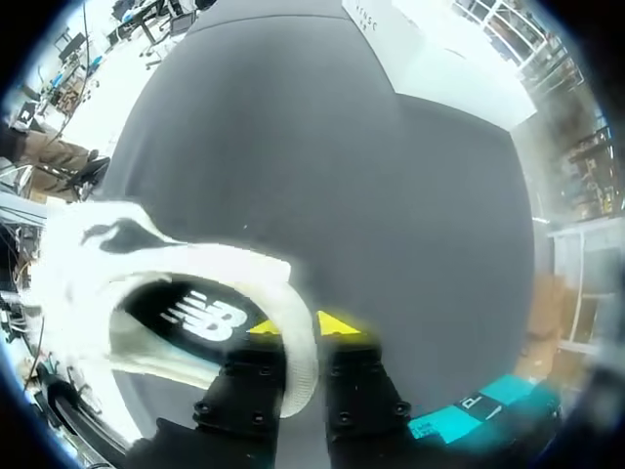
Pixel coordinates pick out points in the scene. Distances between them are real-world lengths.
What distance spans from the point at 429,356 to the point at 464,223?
0.16 meters

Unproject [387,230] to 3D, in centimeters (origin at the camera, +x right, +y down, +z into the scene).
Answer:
(7.6, -0.6, 18.4)

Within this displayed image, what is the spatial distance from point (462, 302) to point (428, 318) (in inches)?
2.08

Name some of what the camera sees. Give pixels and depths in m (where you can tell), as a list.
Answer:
- heel collar (298, 353)
- insole (194, 312): 0.132 m

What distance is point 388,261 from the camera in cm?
18.1

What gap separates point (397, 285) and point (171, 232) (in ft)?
0.76

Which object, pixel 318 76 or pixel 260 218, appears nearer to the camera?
pixel 260 218

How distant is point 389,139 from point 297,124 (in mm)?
101

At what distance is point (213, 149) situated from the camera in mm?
190

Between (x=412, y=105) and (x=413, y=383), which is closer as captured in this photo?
(x=413, y=383)

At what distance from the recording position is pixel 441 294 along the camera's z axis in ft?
0.59

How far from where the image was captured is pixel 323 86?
202mm

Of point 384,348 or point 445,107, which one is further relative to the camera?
point 445,107

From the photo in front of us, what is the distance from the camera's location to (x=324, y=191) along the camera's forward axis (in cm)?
18.7

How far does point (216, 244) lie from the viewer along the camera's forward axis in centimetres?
17.9

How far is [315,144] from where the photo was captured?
0.19m

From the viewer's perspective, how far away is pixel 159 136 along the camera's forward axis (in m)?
0.19

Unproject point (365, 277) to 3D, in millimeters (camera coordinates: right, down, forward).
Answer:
(54, 36, 180)
